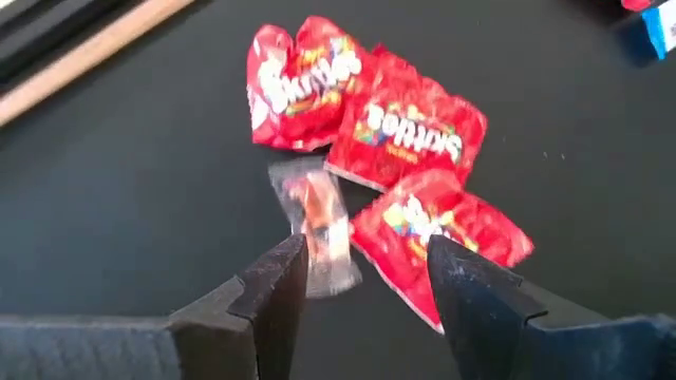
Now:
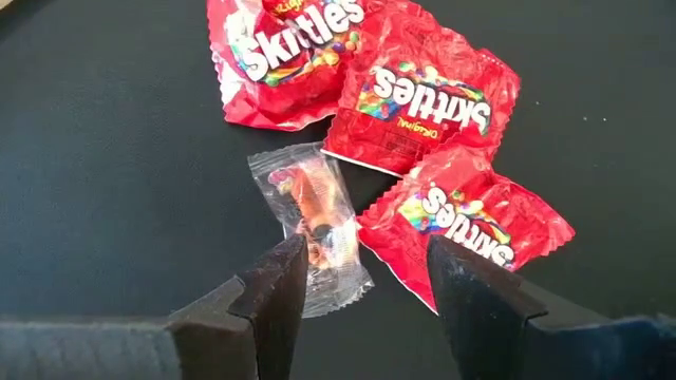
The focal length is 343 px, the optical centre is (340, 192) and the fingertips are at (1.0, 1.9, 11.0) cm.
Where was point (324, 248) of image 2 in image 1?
[322, 245]
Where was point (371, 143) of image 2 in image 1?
[364, 162]
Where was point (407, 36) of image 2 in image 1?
[394, 83]
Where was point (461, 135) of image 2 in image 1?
[436, 161]
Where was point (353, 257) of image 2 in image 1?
[345, 253]
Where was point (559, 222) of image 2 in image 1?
[520, 236]
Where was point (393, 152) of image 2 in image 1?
[381, 171]
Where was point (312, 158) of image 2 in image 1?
[317, 172]
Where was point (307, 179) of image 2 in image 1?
[313, 188]
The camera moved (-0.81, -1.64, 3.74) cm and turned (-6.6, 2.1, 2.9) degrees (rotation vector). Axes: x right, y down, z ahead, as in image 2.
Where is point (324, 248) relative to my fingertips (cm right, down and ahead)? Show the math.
Same point in image 1: (322, 245)
Lens distortion: small
Corrected for the turn = (322, 245) rotated by (6.6, -2.1, -2.9) degrees = (311, 206)
Parallax in y = 206 - 248 = -42 px
Pixels from centre = 206 - 192 = 14 px
Depth = (focal length · move down - pixels from centre · move ahead) / parallax = (343 · (-1.64) - 14 · 3.74) / (-42) = (-562.52 - 52.36) / (-42) = -614.88 / (-42) = 14.6 cm
Right of the camera = (x - centre x) · depth / focal length = (324 - 340) · 14.6 / 343 = -0.7 cm
Down from the camera = (y - centre y) · depth / focal length = (248 - 192) · 14.6 / 343 = 2.4 cm
Offset = (right, down, depth) - fingertips = (-0.7, 2.4, 14.6) - (1.0, 1.9, 11.0) = (-1.7, 0.5, 3.6) cm
Would closing now pinch that exact spot? no
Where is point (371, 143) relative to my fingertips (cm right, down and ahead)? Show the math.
Same point in image 1: (364, 162)
Lens distortion: small
Corrected for the turn = (364, 162) rotated by (6.6, -2.1, -2.9) degrees = (349, 121)
Parallax in x = 349 - 371 = -22 px
Pixels from centre = 349 - 340 = 9 px
Depth = (focal length · move right - pixels from centre · move ahead) / parallax = (343 · (-0.81) - 9 · 3.74) / (-22) = (-277.83 - 33.66) / (-22) = -311.49 / (-22) = 14.2 cm
Right of the camera = (x - centre x) · depth / focal length = (371 - 340) · 14.2 / 343 = 1.3 cm
Down from the camera = (y - centre y) · depth / focal length = (143 - 192) · 14.2 / 343 = -2.0 cm
Offset = (right, down, depth) - fingertips = (1.3, -2.0, 14.2) - (1.0, 1.9, 11.0) = (0.3, -3.9, 3.2) cm
Would closing now pinch that exact spot? no
